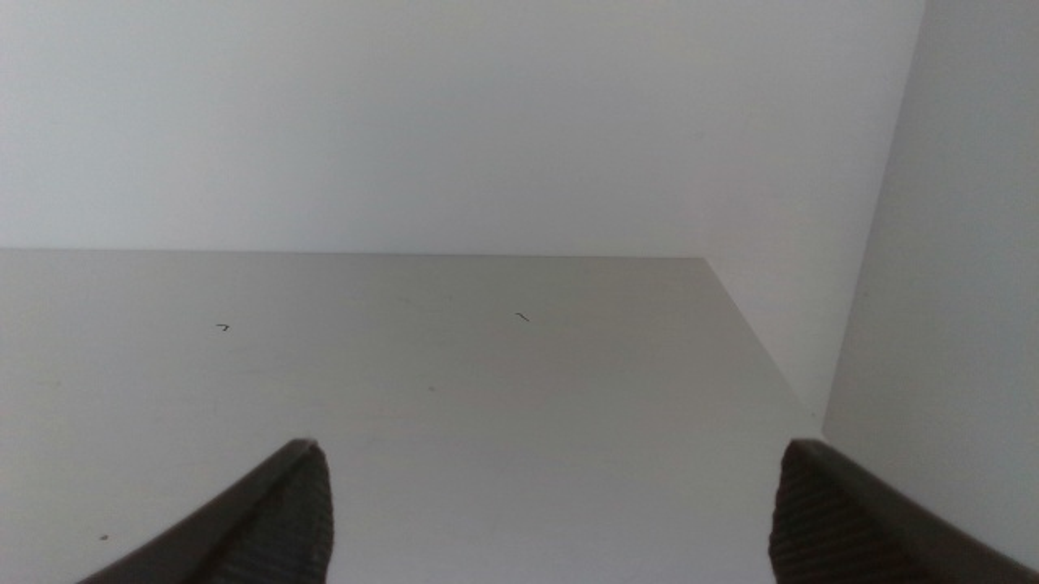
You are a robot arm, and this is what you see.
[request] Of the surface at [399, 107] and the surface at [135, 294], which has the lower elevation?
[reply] the surface at [135, 294]
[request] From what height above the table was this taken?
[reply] 26.8 cm
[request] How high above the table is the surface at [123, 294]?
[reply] 0.0 cm
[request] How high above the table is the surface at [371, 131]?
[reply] 10.6 cm
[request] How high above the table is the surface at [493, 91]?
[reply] 14.4 cm
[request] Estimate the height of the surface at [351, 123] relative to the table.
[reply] 11.3 cm
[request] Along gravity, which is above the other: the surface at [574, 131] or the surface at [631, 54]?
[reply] the surface at [631, 54]
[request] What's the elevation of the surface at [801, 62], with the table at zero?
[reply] 17.6 cm
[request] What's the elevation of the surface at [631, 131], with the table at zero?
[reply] 11.5 cm
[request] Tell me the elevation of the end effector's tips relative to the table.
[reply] 18.7 cm
